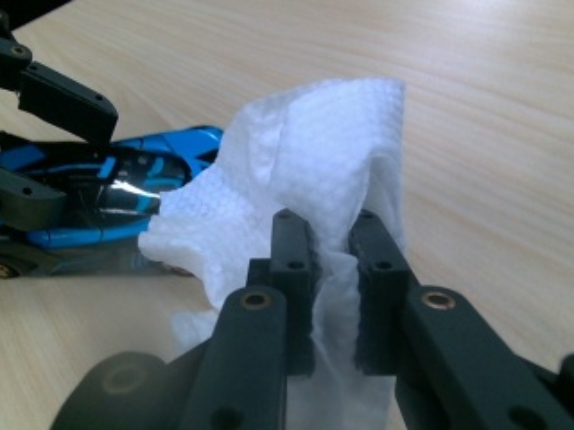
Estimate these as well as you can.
- In this picture, how far from the camera is the crumpled white wipe located at (x=313, y=153)?
- 3.3 inches
- Distance of the point at (x=309, y=233) from the lens?
- 3.3 inches
- Work out whether the point at (x=131, y=122) or the point at (x=556, y=310) is the more distant one.
- the point at (x=131, y=122)
- 20 inches — is the point at (x=318, y=42) closer than that to the camera? Yes or no?
- yes
- i need the depth for the point at (x=352, y=291)
- 2.9 inches
- How far away does the point at (x=248, y=197) sit from the point where this was shot?
- 4.1 inches
- Depth to the point at (x=257, y=135), please.
- 3.8 inches
- Find the distance between the crumpled white wipe located at (x=313, y=153) and the point at (x=556, y=310).
- 4.1 inches
